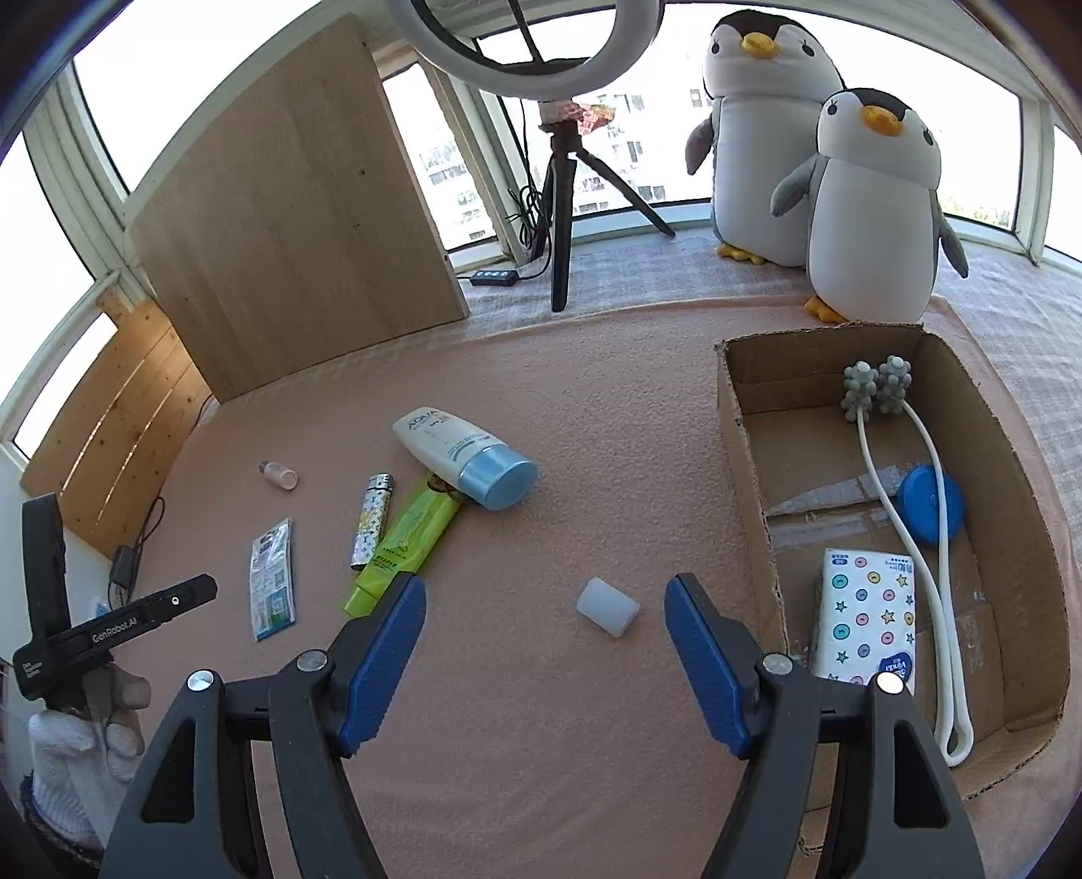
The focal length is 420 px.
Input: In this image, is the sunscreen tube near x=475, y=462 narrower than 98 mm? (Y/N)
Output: Y
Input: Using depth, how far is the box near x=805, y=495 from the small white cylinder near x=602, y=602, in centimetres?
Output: approximately 13.3 cm
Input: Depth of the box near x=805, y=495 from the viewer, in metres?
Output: approximately 0.208 m
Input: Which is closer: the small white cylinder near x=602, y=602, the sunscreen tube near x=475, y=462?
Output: the small white cylinder
